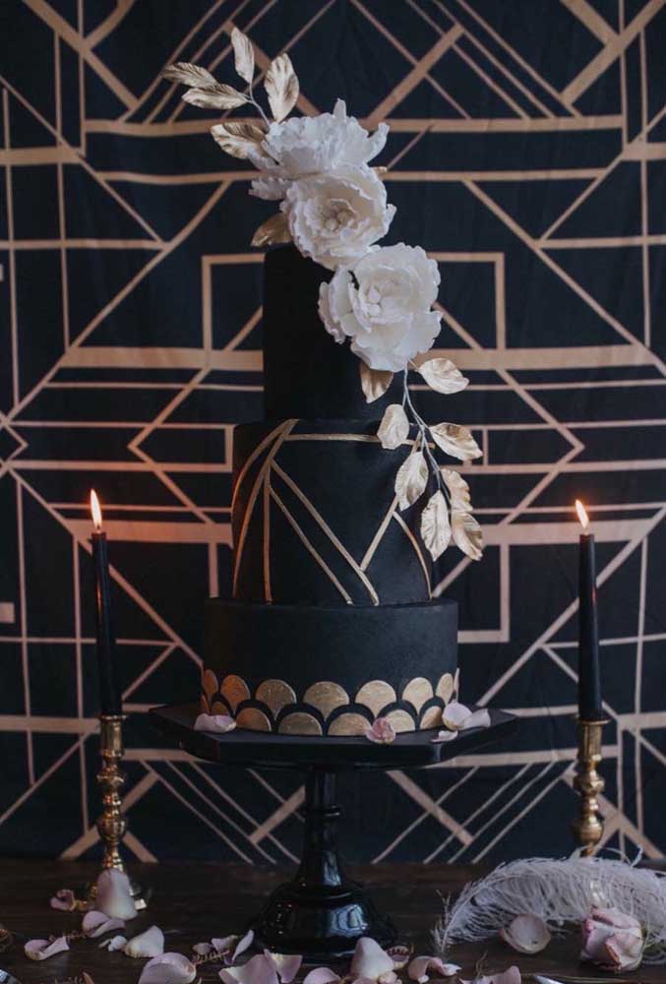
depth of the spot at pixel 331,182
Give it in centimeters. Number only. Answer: 131
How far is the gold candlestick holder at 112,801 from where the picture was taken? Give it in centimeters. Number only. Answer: 146
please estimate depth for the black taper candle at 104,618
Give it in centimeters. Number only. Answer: 145
